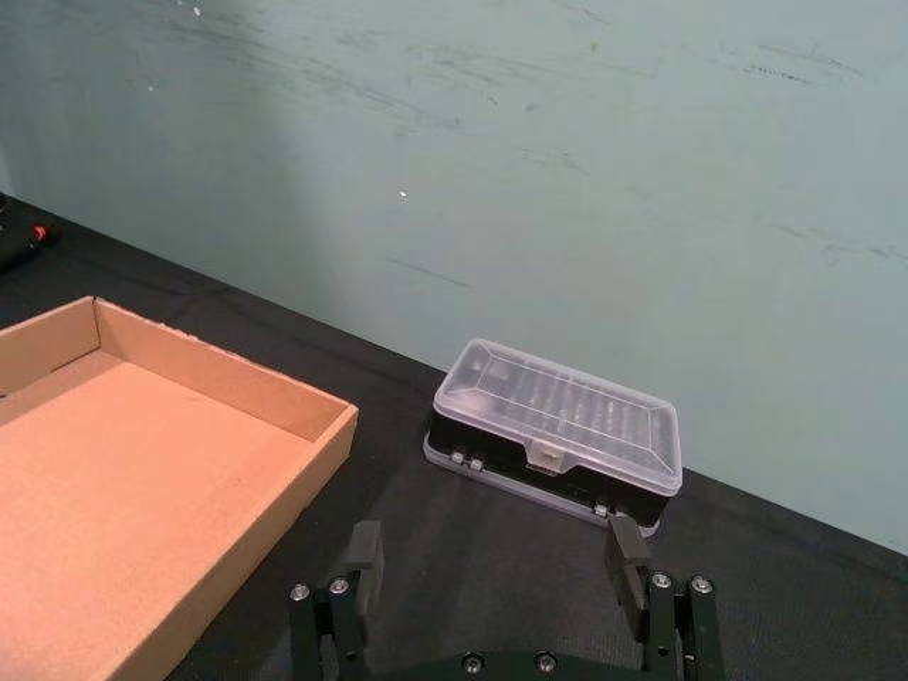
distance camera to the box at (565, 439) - 13.2in.
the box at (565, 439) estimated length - 6.0in.
